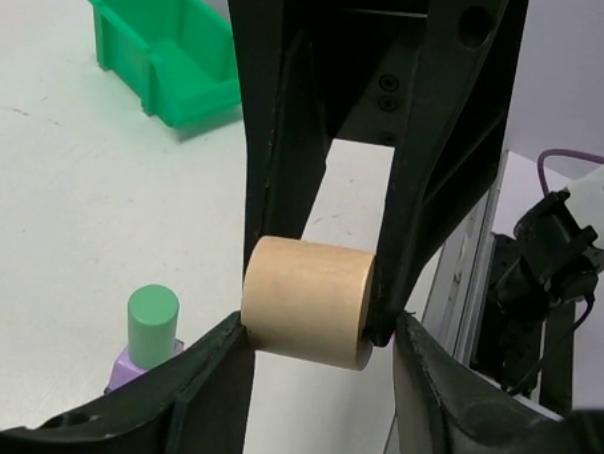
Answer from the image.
The cream block at pixel (x=306, y=302) — how wide is it in reality? (Unit: mm) Just the number. 31
which is deeper the cream block at pixel (x=306, y=302) or the mint green cylinder at pixel (x=153, y=320) mint green cylinder
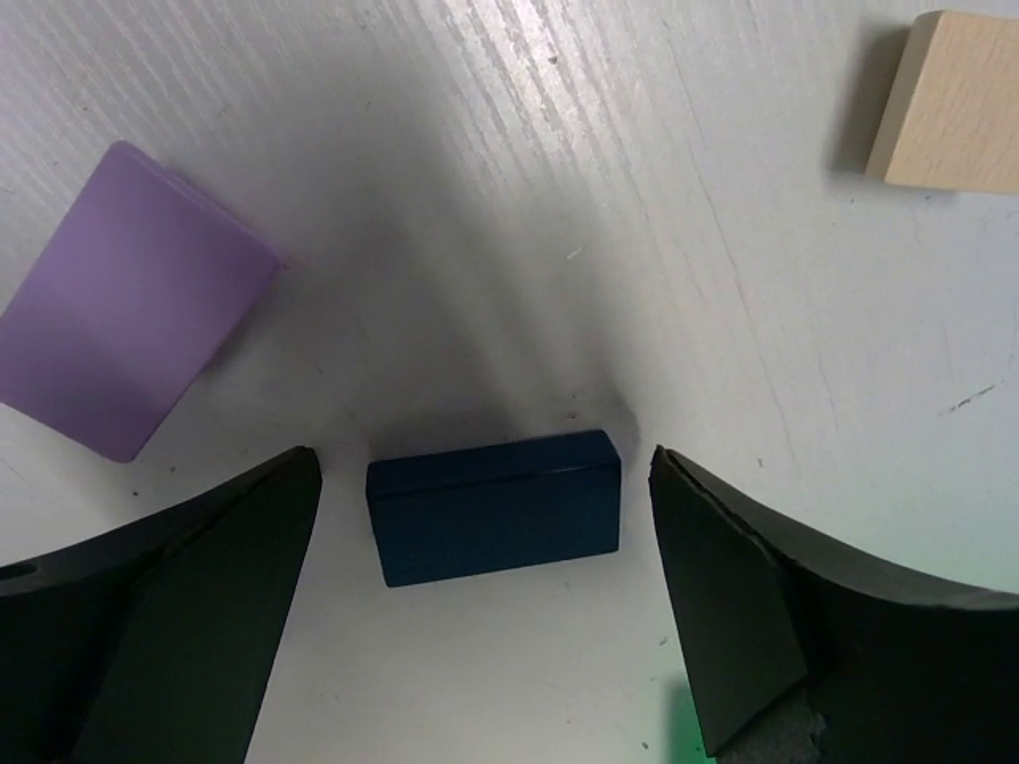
The dark blue block at pixel (x=494, y=506) — how wide is it in reality? (Unit: mm) Just the number. 30
which is deeper the dark blue block at pixel (x=494, y=506) or the lilac purple block at pixel (x=134, y=303) dark blue block
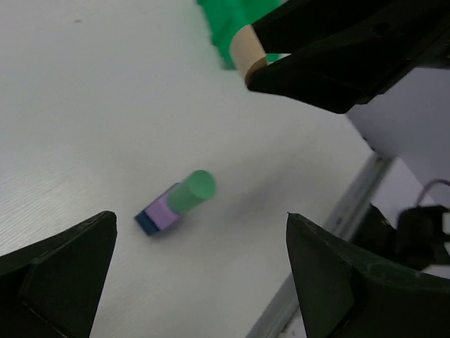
The beige block at pixel (x=248, y=52) — how wide is it in reality? (Unit: mm) Just the number. 22
which is deeper the beige block at pixel (x=248, y=52) or the mint green cylinder at pixel (x=194, y=190) mint green cylinder
